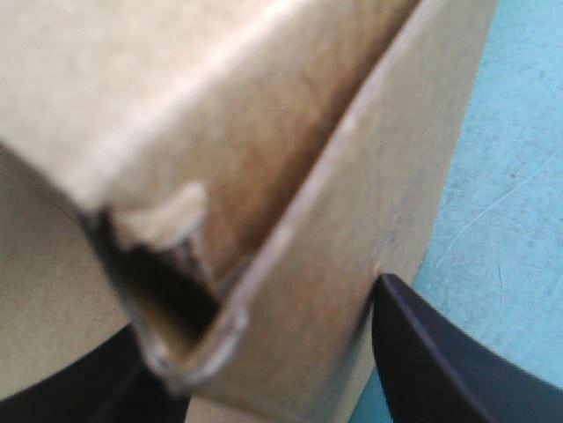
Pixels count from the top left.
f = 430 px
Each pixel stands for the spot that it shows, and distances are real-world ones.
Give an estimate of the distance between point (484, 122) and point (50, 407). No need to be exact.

25 centimeters

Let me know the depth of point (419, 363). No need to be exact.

9 centimeters

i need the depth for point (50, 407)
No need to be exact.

6 centimeters

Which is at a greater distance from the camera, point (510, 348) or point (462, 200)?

Point (462, 200)

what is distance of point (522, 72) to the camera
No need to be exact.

26 centimeters

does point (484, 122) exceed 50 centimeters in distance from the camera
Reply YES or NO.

NO

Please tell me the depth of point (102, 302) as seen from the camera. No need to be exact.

24 centimeters

